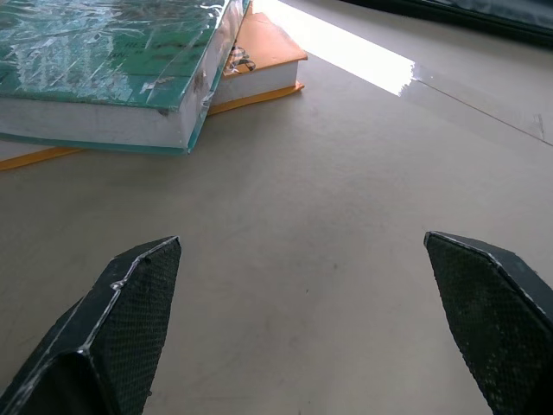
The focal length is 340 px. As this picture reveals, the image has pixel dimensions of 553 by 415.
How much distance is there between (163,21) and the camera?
0.218m

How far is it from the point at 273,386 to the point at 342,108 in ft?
0.605

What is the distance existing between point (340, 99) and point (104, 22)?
16.7 centimetres

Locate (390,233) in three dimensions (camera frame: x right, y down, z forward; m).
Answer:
(0.063, 0.014, 0.181)

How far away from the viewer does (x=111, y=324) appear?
61 mm

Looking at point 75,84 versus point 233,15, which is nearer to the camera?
point 75,84

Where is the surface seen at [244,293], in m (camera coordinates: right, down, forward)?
(-0.013, 0.039, 0.155)

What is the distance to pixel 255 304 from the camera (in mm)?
152

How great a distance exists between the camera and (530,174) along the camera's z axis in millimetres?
214

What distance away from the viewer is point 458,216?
190 mm

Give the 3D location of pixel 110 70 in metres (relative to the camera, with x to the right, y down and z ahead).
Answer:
(-0.089, -0.075, 0.185)

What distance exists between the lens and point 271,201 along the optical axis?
0.190 metres

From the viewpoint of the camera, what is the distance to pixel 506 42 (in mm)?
312

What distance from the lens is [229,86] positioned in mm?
230

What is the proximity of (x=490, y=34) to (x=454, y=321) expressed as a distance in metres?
0.328

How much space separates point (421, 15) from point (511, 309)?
33.6cm

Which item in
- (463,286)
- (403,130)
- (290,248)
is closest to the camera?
(463,286)

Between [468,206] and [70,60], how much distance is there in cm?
24.3

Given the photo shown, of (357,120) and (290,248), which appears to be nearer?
(290,248)

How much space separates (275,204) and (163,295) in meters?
0.110

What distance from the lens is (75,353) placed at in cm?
5.4

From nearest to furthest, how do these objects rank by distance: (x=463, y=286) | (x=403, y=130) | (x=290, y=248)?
(x=463, y=286) → (x=290, y=248) → (x=403, y=130)
